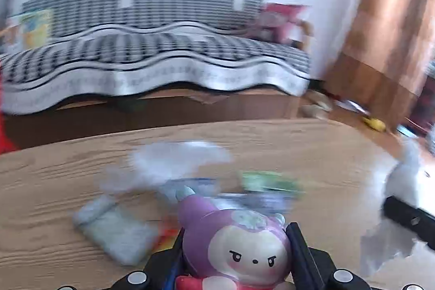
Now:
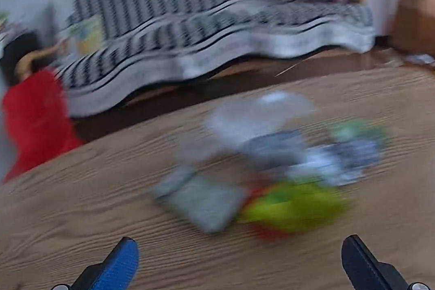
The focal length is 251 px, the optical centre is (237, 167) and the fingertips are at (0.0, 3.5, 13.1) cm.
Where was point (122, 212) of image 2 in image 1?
[46, 231]
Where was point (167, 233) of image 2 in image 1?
[85, 260]
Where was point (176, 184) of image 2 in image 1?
[96, 213]
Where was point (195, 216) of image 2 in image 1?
[111, 248]
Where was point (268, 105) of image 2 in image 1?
[189, 149]
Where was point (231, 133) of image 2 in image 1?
[152, 170]
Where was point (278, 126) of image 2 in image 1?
[196, 172]
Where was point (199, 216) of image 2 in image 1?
[114, 248]
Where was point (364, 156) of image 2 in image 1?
[272, 208]
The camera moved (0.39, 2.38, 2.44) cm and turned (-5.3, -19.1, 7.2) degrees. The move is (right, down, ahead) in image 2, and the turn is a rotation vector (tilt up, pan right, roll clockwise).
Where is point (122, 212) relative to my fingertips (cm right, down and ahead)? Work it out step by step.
Same point in image 1: (46, 231)
Lens distortion: too large to triangulate
Depth by eye ~ 28.3 cm
Right of the camera ~ -14.2 cm
Down from the camera ~ 5.5 cm
Offset = (right, down, depth) - fingertips = (-14.2, 5.5, 28.3) - (0.0, 3.5, 13.1) = (-14.2, 2.0, 15.2) cm
Would closing now pinch that exact spot? no
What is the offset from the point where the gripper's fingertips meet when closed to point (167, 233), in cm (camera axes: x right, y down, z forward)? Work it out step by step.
Same point in image 1: (85, 260)
Lens distortion: too large to triangulate
Depth by eye ~ 25.3 cm
Right of the camera ~ -7.5 cm
Down from the camera ~ 7.0 cm
Offset = (right, down, depth) - fingertips = (-7.5, 7.0, 25.3) - (0.0, 3.5, 13.1) = (-7.5, 3.5, 12.2) cm
Would closing now pinch that exact spot? no
